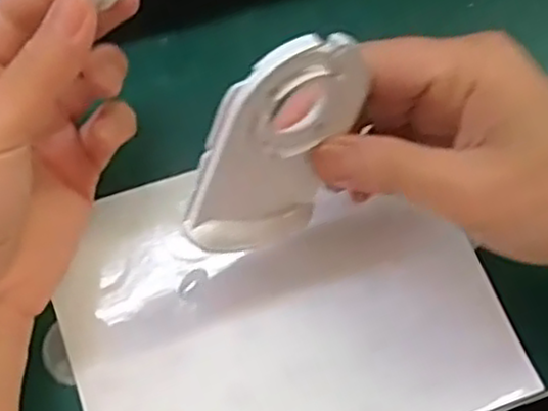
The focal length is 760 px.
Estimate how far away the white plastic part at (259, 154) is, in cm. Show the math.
Endpoints: (329, 34), (224, 254)
Physical size ≈ 8.2 cm
Size in pixels = sqrt((329 - 224)^2 + (254 - 34)^2) = 244 px
Depth = focal length * physical size / size in pixels = 760 * 8.2 / 244 = 25.5 cm
